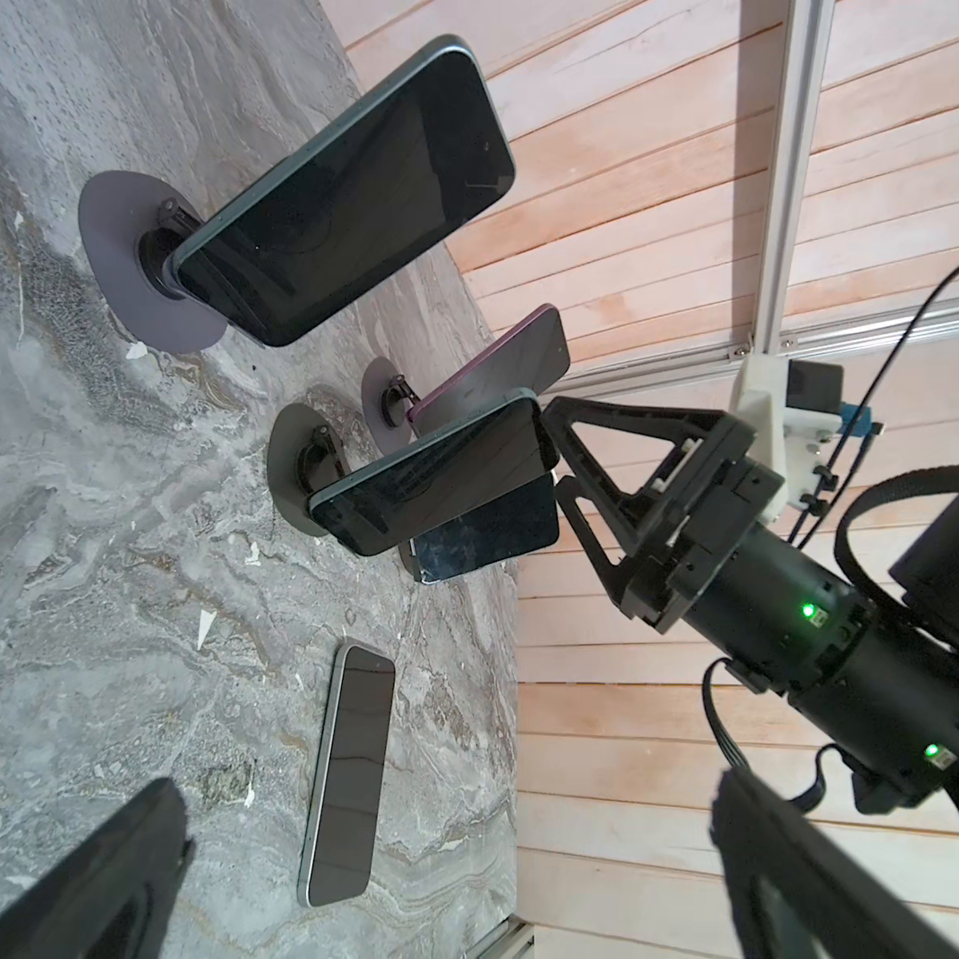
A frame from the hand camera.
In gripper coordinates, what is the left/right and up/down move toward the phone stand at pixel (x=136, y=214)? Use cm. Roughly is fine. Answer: You'd move 15 centimetres left and 8 centimetres up.
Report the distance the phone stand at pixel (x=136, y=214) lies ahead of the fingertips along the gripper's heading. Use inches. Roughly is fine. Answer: 9 inches.
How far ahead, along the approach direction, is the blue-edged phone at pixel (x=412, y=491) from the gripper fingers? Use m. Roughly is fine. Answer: The blue-edged phone at pixel (x=412, y=491): 0.23 metres.
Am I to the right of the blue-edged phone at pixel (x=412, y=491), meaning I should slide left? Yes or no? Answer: yes
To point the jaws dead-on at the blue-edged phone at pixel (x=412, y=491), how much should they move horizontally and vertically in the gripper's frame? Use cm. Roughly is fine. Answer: Shift 2 centimetres left and 6 centimetres down.
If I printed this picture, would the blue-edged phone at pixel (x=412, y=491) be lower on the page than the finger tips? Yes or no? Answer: No.
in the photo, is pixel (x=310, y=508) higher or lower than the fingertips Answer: In the photo, pixel (x=310, y=508) appears higher than the fingertips.
